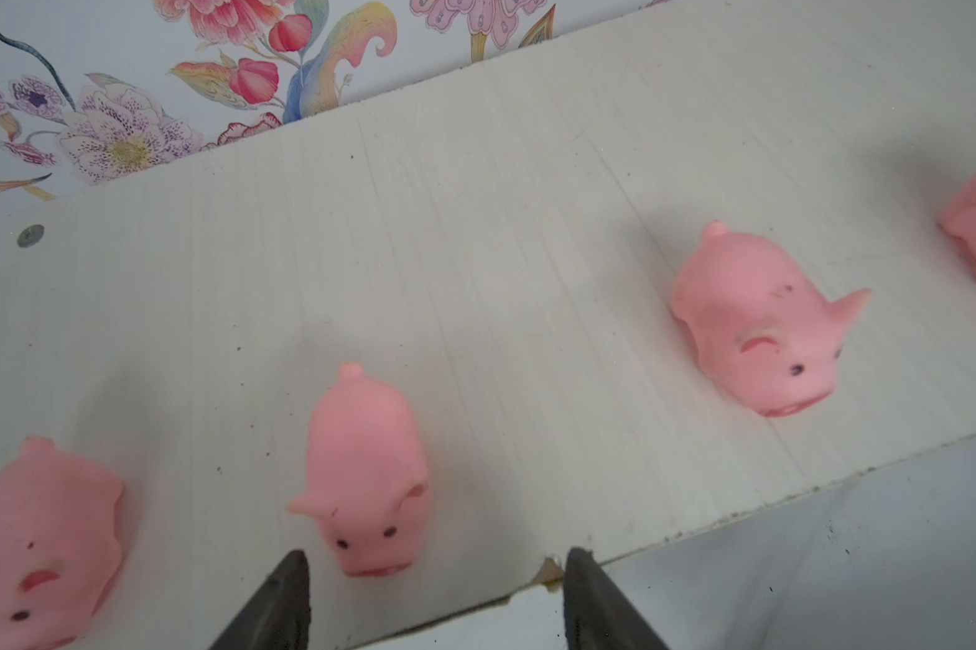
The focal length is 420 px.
L/R offset to the small pink plastic pig at (43, 557): left 95 mm
depth reading for the small pink plastic pig at (43, 557): 102 mm
